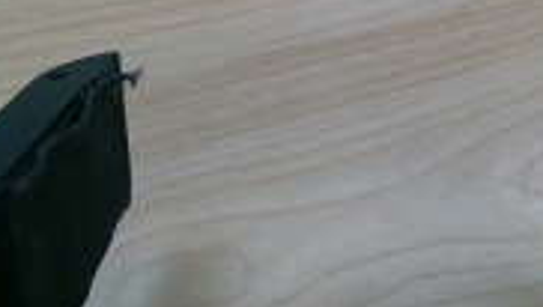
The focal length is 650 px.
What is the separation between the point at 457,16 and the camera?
0.146m

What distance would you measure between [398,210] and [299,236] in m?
0.020

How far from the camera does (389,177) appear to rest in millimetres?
129

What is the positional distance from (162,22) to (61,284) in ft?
0.285

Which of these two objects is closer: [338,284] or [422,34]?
[338,284]

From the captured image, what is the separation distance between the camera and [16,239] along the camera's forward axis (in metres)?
0.067

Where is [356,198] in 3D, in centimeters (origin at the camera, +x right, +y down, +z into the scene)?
(1.7, 0.8, 12.7)

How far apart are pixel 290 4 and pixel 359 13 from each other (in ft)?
0.054

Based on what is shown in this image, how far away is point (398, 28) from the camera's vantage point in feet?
0.478

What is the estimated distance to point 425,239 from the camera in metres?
0.122

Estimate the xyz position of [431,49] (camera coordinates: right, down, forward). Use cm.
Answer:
(3.6, -2.3, 14.2)

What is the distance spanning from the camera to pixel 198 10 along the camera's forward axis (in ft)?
0.500

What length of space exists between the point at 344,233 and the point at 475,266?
25 millimetres

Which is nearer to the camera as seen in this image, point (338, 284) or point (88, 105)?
point (88, 105)

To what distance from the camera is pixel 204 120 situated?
138 millimetres

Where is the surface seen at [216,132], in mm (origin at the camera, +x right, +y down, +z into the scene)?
(-11, -5, 136)

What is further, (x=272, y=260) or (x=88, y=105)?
(x=272, y=260)

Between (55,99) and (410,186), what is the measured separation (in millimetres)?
72

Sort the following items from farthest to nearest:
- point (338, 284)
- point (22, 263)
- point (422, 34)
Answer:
point (422, 34), point (338, 284), point (22, 263)

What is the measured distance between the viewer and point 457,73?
0.139 meters

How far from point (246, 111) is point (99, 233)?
0.183 ft

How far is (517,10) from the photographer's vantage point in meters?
0.146

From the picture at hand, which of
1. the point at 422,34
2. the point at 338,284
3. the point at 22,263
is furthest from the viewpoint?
the point at 422,34
